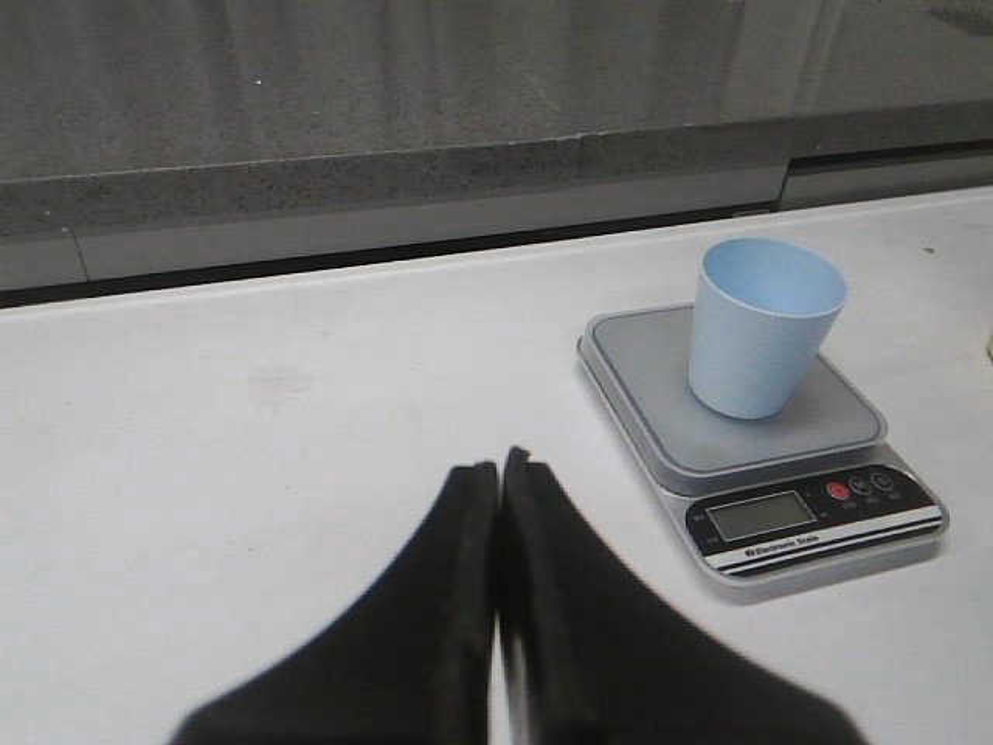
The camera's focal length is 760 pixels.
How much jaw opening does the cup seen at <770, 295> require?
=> 7 cm
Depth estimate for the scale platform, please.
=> 41 cm
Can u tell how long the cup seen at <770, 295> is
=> 10 cm
